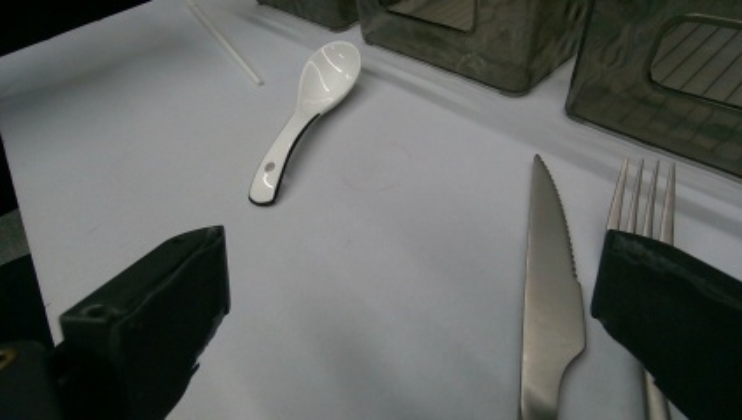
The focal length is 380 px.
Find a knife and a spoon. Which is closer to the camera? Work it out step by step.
Knife: pixel (552, 305), depth ≈ 14.1 cm
Spoon: pixel (331, 72), depth ≈ 25.5 cm
Depths: 14.1 < 25.5
Closer to the camera: knife
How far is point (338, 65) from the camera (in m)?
0.255
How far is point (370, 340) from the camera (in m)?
0.146
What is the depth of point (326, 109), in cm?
24.1
